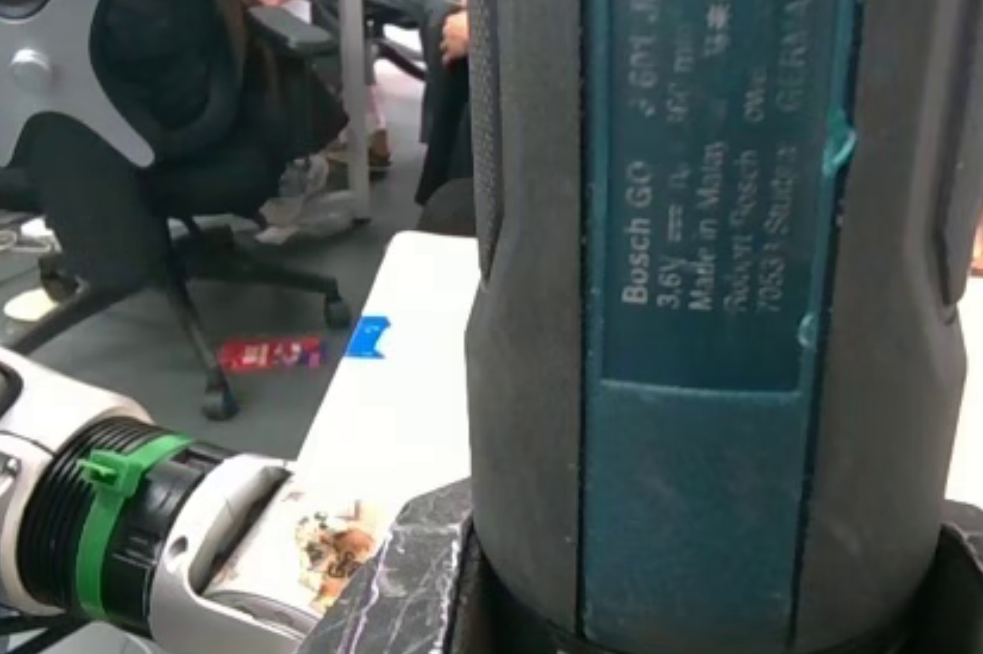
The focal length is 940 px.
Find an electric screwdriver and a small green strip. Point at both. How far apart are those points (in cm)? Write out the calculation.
Electric screwdriver: at (743, 63), depth: about 5.5 cm
Small green strip: at (113, 472), depth: about 24.0 cm
Offset in the image plane: about 14.5 cm
Depth offset = 24.0 - 5.5 = 18.5 cm
Distance = sqrt(offset in the image plane^2 + depth offset^2) = sqrt(14.5^2 + 18.5^2) = 23.5 cm
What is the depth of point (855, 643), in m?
0.071
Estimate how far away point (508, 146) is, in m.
0.060
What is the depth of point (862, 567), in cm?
6.7
